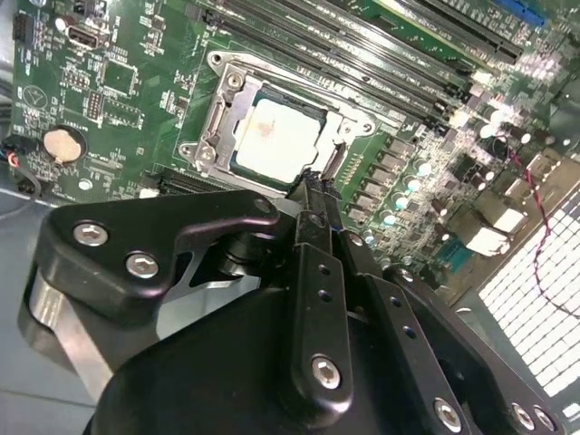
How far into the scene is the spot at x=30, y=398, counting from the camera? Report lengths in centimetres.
13.9 centimetres.
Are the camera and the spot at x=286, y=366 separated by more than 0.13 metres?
No.
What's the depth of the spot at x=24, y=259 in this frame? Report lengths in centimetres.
18.6 centimetres.
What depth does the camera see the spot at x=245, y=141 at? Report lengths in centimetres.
20.7 centimetres.
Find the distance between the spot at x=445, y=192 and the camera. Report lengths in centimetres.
24.2 centimetres.
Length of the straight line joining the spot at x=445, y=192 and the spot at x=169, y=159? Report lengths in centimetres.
18.1 centimetres.
